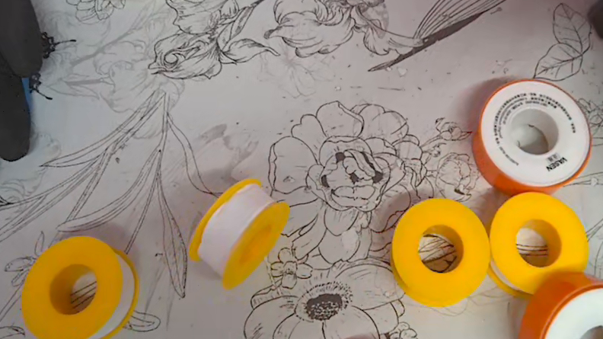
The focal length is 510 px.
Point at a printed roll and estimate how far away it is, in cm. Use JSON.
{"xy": [532, 139], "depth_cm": 34.7}
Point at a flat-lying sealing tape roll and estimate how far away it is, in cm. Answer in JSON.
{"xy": [80, 257], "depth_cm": 30.5}
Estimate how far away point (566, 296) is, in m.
0.28
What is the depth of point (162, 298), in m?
0.32
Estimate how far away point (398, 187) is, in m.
0.34
